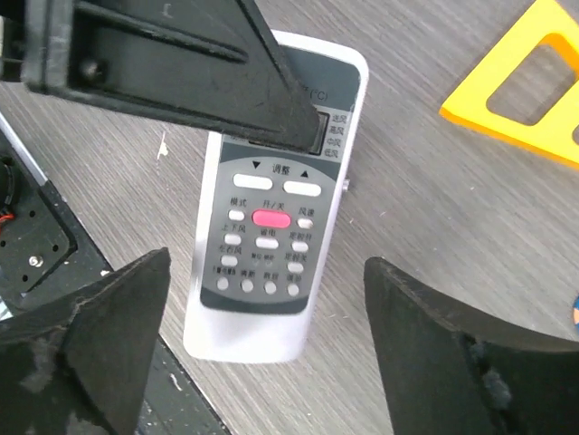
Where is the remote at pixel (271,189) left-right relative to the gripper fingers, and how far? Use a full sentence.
For the fingers to line up with the remote at pixel (271,189), the hand should shift 0.003 metres right.

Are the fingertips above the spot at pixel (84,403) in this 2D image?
Yes.

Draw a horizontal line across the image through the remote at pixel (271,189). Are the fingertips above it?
No.

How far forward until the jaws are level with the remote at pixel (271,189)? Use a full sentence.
Counting only the direction the gripper points, the remote at pixel (271,189) is ahead of the jaw tips by 0.017 metres.

